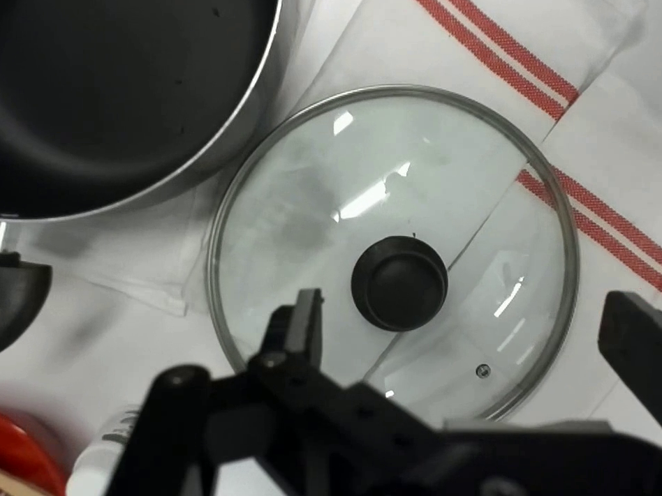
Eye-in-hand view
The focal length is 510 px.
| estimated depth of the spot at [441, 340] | 35.7 cm |
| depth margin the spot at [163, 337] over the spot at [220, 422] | 25.8 cm |
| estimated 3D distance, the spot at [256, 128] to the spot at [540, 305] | 23.2 cm |
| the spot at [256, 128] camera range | 34.8 cm |
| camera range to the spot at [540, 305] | 35.3 cm |
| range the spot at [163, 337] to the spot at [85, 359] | 5.7 cm |
